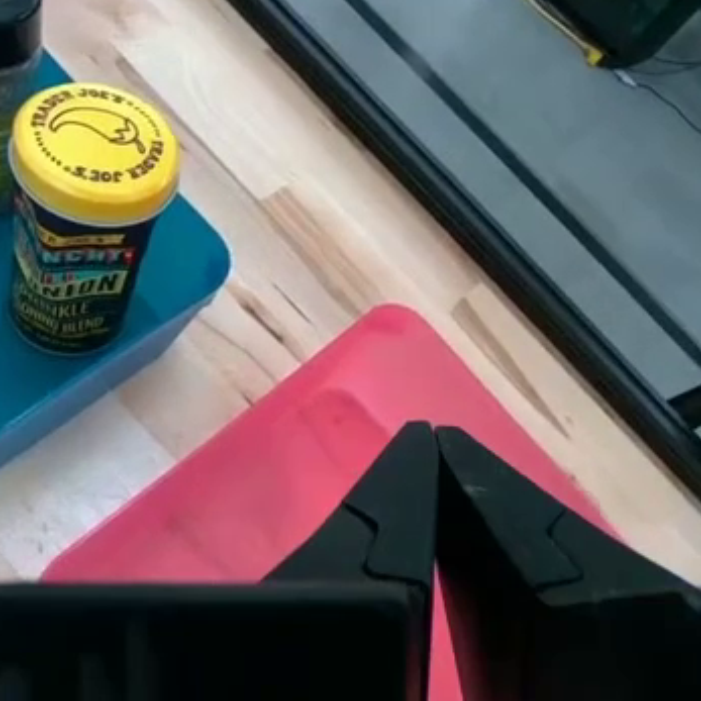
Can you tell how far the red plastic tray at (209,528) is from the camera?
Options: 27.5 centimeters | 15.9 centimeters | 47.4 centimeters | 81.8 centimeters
27.5 centimeters
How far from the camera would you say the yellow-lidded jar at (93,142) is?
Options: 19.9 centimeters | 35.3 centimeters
19.9 centimeters
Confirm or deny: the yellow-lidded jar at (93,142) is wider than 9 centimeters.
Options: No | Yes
No
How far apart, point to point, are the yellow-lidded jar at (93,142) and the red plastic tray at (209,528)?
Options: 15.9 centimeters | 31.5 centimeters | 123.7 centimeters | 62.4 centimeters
15.9 centimeters
